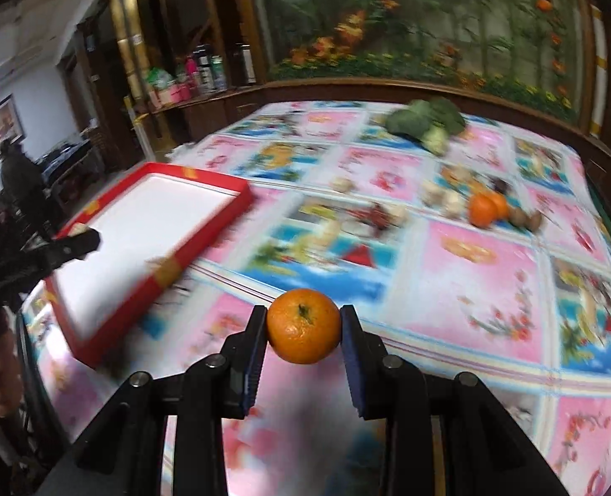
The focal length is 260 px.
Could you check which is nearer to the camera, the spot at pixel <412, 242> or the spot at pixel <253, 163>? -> spot at pixel <412, 242>
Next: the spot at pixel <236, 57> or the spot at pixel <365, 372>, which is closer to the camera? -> spot at pixel <365, 372>
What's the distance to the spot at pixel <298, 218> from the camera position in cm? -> 25.7
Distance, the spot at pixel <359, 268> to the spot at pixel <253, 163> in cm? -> 25.1
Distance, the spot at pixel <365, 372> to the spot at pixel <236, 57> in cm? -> 168.8
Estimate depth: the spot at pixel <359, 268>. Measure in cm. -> 20.0
